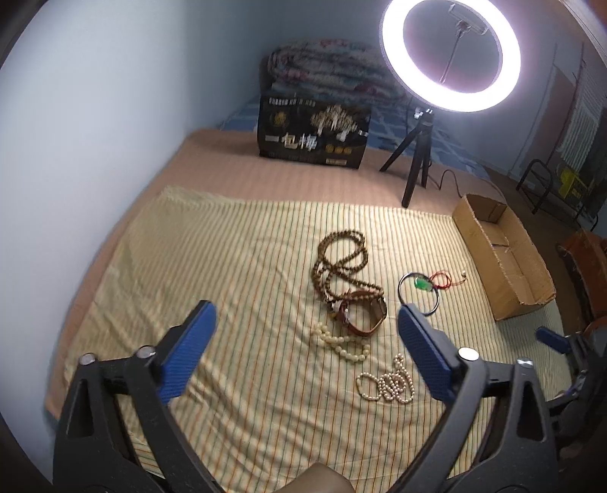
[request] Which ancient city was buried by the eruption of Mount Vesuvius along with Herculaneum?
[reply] Pompeii was buried by the eruption along with Herculaneum.
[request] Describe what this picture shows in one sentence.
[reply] A gripper reaches over a striped cloth with several pieces of beaded jewellery on it, with boxes and a lit lamp on a tripod further back.
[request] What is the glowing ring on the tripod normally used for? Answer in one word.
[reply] Lighting
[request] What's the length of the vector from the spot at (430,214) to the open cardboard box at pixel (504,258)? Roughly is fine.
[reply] ~8 in
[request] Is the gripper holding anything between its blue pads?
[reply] No, it's empty.
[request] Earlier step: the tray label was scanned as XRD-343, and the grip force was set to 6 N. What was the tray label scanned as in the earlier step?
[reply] The tray label was scanned as XRD-343.
